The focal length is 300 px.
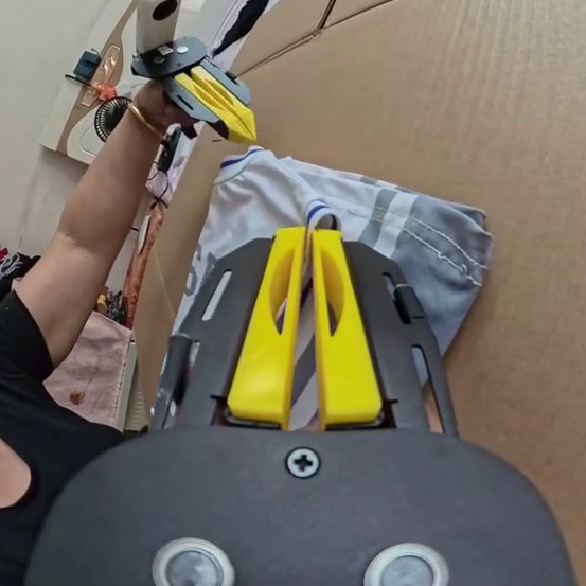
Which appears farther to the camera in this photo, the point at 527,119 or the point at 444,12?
the point at 444,12

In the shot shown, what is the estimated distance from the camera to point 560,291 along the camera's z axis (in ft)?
0.427

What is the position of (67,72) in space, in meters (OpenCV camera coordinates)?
(-1.411, -1.233, 1.153)

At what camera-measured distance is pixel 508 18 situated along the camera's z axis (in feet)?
0.473

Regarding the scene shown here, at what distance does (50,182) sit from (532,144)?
2248 mm

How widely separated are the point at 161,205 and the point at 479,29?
1476 mm

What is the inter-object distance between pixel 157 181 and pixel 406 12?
1.417 m

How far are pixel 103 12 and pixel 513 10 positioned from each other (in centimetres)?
218.6

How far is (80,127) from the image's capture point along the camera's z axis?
50.65 inches

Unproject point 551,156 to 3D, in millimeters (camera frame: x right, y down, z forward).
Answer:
(170, -80, 134)

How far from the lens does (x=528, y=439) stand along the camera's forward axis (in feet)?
0.431

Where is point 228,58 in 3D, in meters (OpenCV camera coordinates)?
(-0.297, -0.992, 1.004)

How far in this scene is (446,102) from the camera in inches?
7.93

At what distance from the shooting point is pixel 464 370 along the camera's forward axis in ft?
0.563

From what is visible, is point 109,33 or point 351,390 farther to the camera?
point 109,33

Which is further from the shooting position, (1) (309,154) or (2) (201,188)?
(2) (201,188)

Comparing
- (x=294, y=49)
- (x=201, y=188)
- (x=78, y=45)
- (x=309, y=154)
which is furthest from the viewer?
(x=78, y=45)

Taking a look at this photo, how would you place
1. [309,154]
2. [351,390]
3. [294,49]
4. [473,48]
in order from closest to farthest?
[351,390] < [473,48] < [309,154] < [294,49]

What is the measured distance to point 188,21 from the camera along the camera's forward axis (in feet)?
4.100

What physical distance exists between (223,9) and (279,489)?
222.6 cm

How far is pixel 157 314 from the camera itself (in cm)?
80.4

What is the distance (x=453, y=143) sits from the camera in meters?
0.196

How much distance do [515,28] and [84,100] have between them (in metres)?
1.985
